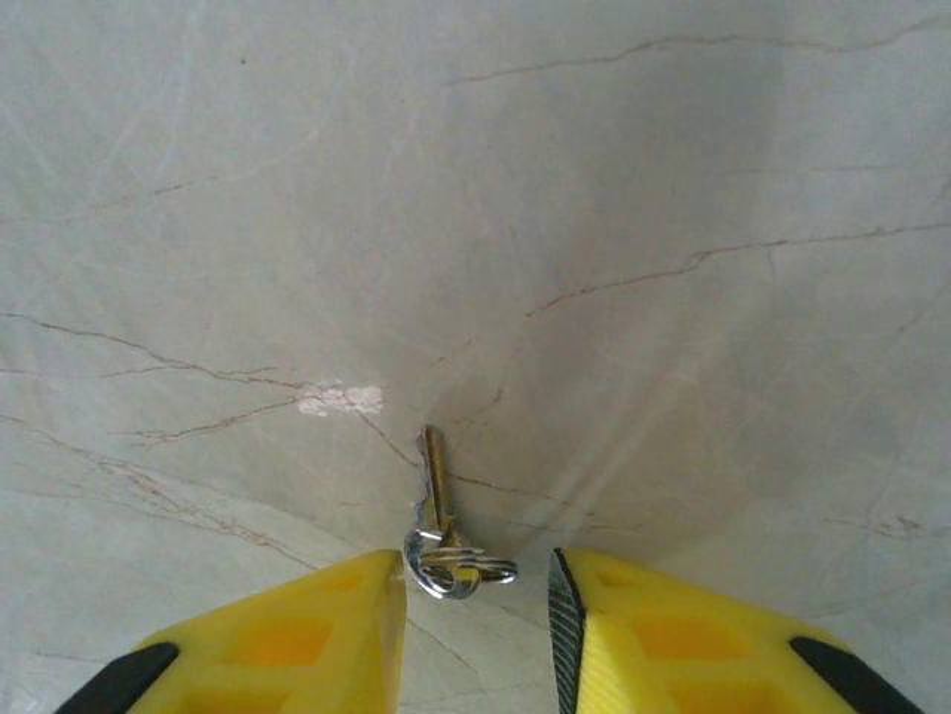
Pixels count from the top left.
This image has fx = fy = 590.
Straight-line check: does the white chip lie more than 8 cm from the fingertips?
No
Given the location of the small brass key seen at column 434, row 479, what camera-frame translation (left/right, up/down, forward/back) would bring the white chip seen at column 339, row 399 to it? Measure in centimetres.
Right: 1.4 cm; down: 1.2 cm; back: 0.0 cm
